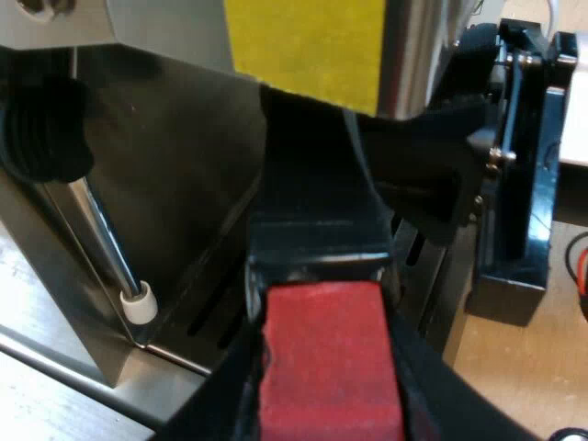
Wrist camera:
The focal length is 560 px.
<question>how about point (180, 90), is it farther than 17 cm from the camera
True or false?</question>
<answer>True.</answer>
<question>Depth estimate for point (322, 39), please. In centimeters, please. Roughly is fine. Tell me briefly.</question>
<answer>The depth of point (322, 39) is 8 cm.</answer>
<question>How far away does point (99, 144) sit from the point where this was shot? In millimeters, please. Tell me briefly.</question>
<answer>The depth of point (99, 144) is 183 mm.</answer>
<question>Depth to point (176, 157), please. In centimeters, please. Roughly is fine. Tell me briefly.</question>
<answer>Relative to the camera, point (176, 157) sits at a depth of 23 cm.</answer>
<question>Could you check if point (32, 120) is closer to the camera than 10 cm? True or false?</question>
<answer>False.</answer>
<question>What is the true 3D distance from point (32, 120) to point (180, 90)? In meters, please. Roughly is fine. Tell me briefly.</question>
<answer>The distance separating point (32, 120) and point (180, 90) is roughly 0.08 m.</answer>
